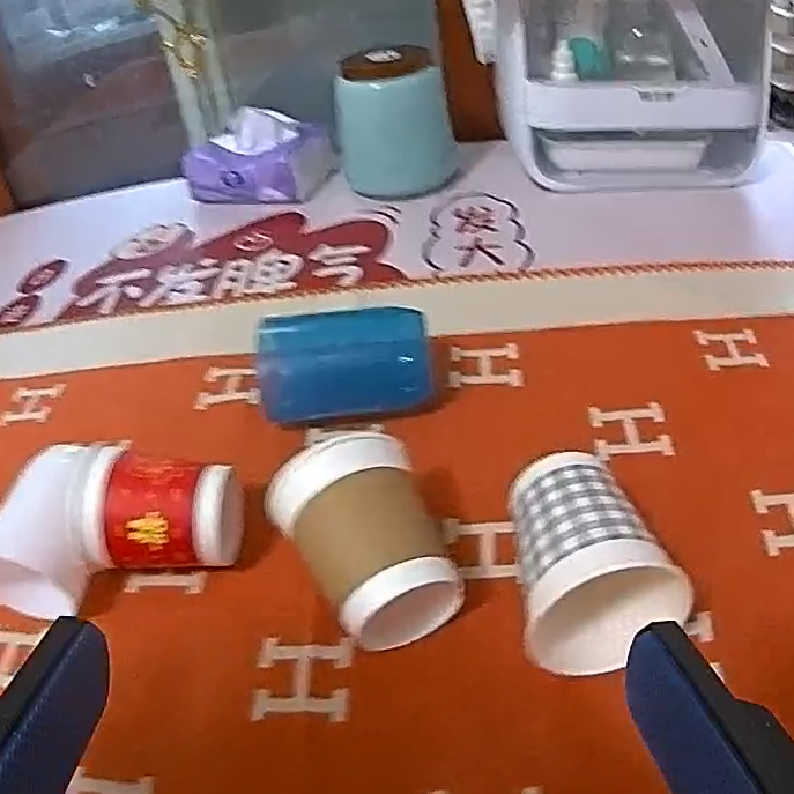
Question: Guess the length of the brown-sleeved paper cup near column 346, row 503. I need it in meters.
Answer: It's 0.102 meters long.

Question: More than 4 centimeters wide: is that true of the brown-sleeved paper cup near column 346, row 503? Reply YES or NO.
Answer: YES.

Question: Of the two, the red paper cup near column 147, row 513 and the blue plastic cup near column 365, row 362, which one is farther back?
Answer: The farther one is the blue plastic cup.

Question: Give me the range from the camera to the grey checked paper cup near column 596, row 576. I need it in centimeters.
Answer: 26.1 centimeters, roughly.

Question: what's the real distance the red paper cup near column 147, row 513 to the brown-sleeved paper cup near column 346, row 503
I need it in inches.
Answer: Around 4.1 inches.

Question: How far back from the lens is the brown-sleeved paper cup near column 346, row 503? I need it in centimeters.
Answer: Roughly 31.8 centimeters.

